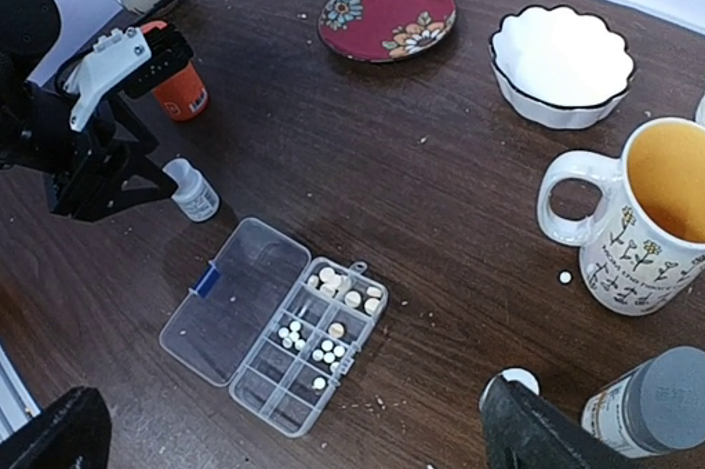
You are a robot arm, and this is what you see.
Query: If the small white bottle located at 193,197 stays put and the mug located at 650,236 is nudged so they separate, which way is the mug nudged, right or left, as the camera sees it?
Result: Right
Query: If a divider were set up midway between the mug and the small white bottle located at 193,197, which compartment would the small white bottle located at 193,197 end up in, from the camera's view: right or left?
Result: Left
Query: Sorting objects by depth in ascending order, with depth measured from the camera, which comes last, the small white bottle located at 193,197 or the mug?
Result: The small white bottle
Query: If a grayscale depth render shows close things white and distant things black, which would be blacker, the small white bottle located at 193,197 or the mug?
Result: The small white bottle
